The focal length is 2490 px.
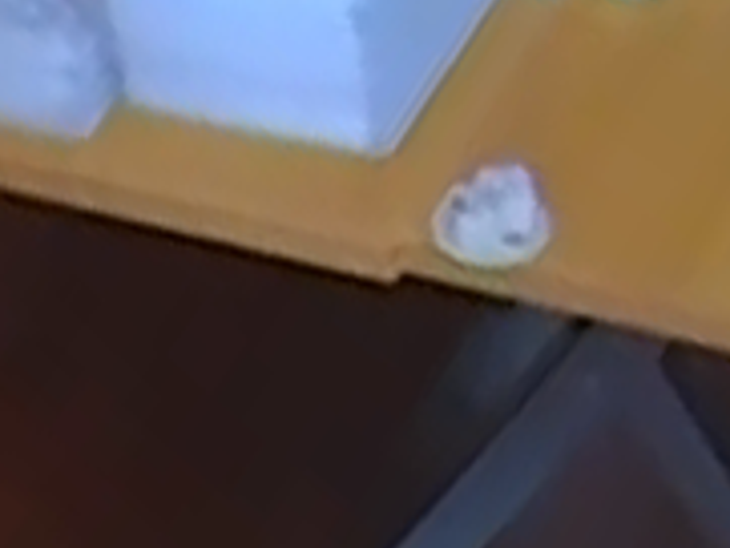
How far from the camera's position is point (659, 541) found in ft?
3.358

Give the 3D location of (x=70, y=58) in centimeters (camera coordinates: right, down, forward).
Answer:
(-8.9, -6.5, 74.8)

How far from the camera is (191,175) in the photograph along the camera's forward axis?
2.428 ft

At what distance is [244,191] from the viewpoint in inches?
28.89

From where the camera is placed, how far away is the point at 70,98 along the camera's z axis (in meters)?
0.750

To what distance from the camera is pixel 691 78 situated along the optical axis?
2.740 feet

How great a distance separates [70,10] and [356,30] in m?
0.101

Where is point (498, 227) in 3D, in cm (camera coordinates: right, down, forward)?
(3.7, -1.3, 69.7)

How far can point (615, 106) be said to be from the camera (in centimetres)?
84.9

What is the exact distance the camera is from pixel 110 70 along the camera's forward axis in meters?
0.757

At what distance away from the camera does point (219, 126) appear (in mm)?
751

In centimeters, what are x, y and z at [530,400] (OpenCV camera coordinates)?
(6.6, 5.1, 99.7)

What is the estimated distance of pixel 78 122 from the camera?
751 millimetres
